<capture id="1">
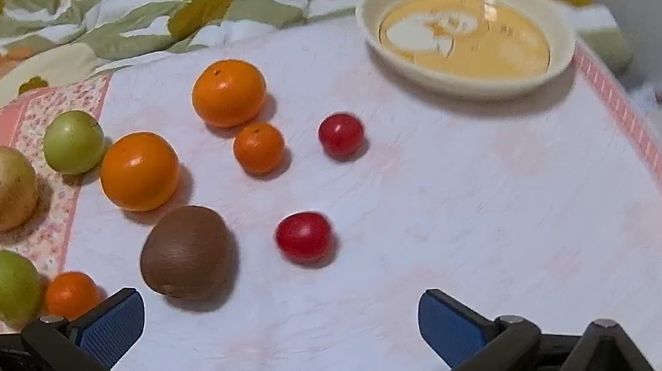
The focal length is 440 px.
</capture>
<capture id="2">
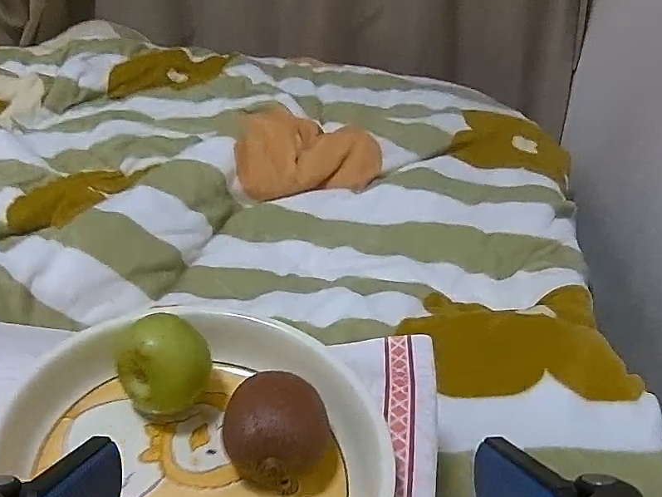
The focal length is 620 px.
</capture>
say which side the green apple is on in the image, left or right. Left
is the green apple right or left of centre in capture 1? Left
